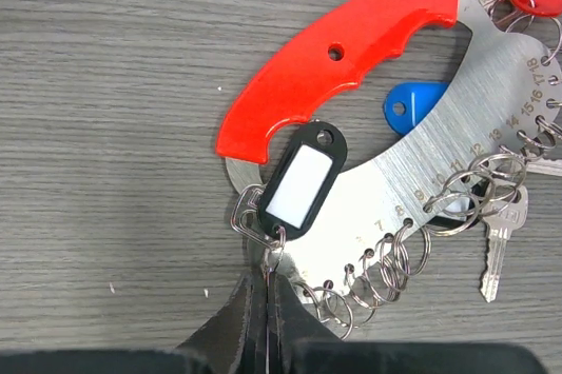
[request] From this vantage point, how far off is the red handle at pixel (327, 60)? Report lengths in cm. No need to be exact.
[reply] The red handle at pixel (327, 60) sits about 16 cm away.
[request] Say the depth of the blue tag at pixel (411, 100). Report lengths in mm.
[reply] Depth: 168 mm.
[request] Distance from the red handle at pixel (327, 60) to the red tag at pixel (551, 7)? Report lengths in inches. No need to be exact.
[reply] They're about 4 in apart.
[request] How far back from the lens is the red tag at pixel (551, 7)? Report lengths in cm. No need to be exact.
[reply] 16 cm.
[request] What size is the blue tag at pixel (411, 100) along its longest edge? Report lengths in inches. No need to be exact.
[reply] I make the blue tag at pixel (411, 100) about 1 in.
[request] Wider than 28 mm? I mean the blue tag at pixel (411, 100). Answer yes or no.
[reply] No.
